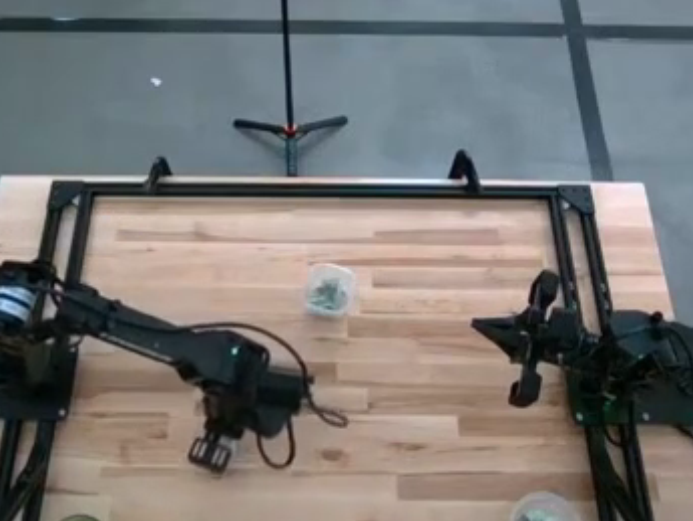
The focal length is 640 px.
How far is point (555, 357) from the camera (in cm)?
81.0
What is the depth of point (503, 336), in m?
0.878
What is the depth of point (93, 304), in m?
0.688
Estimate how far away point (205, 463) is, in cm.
87.8
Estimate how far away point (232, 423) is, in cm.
90.9
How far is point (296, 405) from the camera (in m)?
0.824
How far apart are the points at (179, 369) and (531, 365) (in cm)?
46.5
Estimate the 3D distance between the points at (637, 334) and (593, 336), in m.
0.082
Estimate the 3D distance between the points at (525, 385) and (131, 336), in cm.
50.1
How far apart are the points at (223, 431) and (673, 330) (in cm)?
63.4
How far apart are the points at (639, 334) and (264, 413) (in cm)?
49.5
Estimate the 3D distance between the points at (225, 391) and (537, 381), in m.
0.405
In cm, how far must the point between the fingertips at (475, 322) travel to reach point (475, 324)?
0.7
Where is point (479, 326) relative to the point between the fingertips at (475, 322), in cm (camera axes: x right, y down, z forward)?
0.3, 0.5, -0.9
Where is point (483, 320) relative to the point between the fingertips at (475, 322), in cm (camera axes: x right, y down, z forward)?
0.9, -0.3, -0.7
